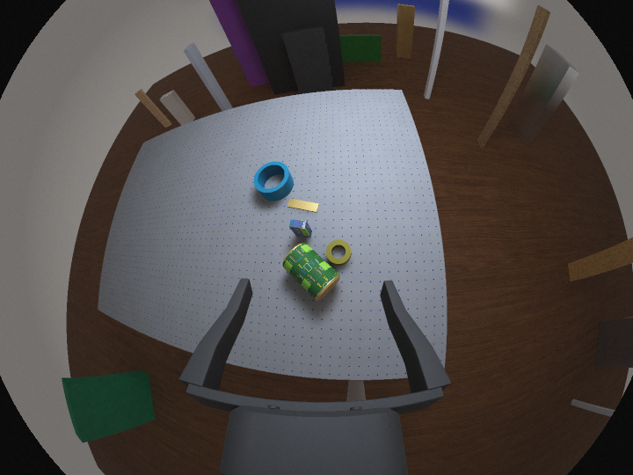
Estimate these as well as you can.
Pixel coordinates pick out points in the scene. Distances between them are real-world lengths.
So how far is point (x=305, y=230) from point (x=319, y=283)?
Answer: 124 mm
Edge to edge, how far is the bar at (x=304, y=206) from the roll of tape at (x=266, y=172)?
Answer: 15 mm
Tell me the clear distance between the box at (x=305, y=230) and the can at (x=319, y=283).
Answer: 24 mm
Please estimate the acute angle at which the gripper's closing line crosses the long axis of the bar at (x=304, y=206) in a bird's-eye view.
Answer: 15 deg
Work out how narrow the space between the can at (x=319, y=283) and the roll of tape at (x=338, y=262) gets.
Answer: 12 mm
